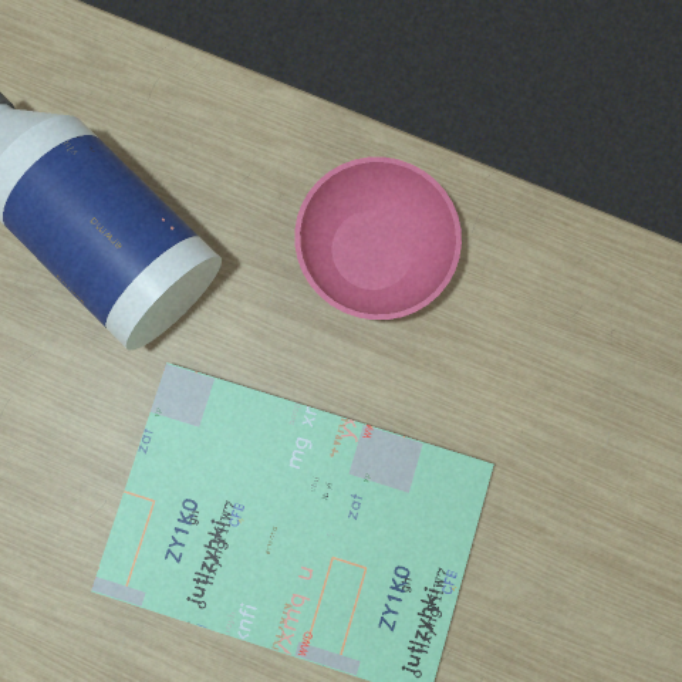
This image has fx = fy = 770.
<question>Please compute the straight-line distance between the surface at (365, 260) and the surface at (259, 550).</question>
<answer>17 cm.</answer>
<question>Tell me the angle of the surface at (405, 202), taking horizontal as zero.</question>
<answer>46°.</answer>
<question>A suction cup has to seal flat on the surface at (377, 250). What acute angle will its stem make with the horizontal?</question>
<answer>90°.</answer>
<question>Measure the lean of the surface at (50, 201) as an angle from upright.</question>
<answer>77°.</answer>
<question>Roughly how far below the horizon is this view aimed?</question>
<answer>82°.</answer>
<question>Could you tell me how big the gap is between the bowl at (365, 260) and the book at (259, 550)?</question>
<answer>6 cm.</answer>
